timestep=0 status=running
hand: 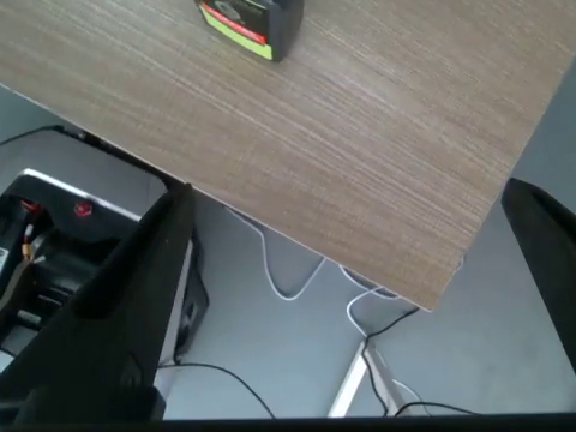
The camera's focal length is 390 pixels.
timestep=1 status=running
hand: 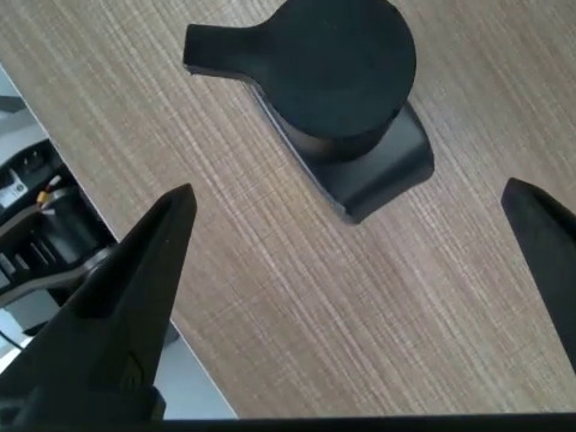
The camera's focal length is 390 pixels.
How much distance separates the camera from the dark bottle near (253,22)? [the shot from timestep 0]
Approx. 22.8cm.
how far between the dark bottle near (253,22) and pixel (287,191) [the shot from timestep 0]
Approx. 12.2cm.
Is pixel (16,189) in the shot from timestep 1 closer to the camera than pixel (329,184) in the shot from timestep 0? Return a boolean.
False
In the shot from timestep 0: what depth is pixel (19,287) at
Approx. 86.6cm.
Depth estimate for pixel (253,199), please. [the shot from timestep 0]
Approx. 30.5cm.
